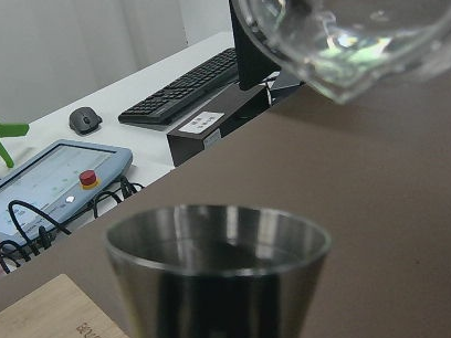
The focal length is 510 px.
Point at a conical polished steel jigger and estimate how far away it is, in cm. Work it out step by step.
Location: (217, 281)
Edges: (125, 301), (308, 301)
Span in the image = 308 - 125 = 183 px
Physical span ≈ 3.7 cm
Depth = focal length * physical span / span in the image = 510 * 3.7 / 183 = 10.3 cm
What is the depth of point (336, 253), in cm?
49.8
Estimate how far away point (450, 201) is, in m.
0.53
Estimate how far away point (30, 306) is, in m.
0.51
